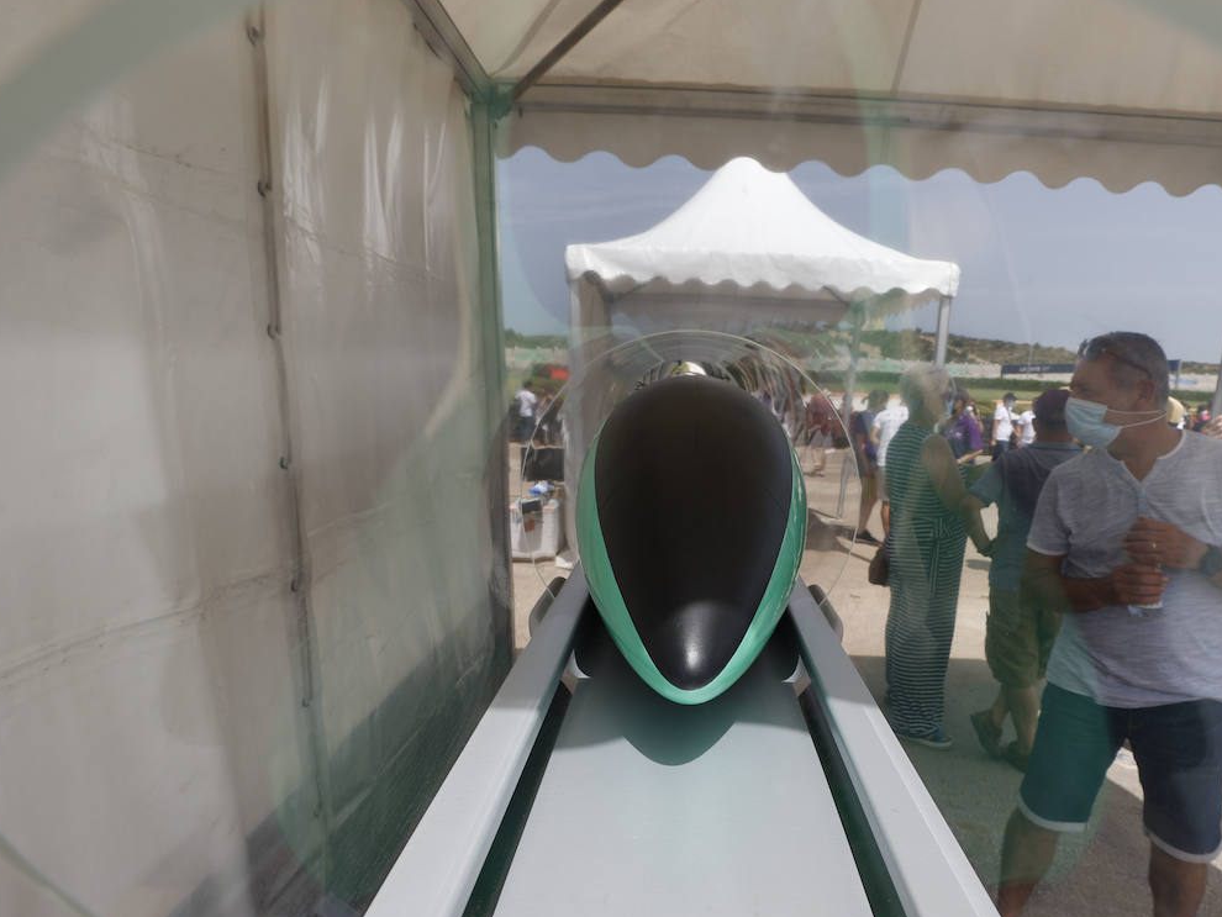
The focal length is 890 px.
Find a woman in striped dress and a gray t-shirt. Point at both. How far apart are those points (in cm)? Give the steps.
Woman in striped dress: pixel (923, 560), depth ≈ 366.5 cm
Gray t-shirt: pixel (1191, 600), depth ≈ 219.6 cm
Gap across the image ≈ 31.4 cm
Depth gap = 366.5 − 219.6 = 146.9 cm
Total distance = √(gap across the image² + depth gap²) = √(31.4² + 146.9²) = 150.2 cm
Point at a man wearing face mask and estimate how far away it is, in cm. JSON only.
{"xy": [1144, 637], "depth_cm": 229.1}
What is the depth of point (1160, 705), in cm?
232.8
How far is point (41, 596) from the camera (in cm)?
173.3
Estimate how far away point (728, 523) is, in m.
2.678
